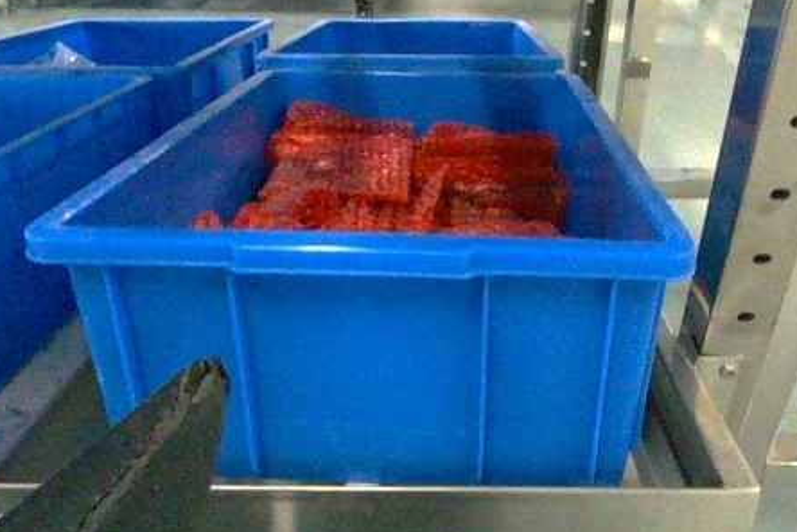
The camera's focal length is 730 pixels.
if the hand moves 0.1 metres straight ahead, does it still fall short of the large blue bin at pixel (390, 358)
yes
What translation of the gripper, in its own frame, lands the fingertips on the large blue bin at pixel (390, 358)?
In the end effector's own frame, reaching the large blue bin at pixel (390, 358) takes a move of 0.045 metres left, 0.188 metres down and 0.226 metres forward.
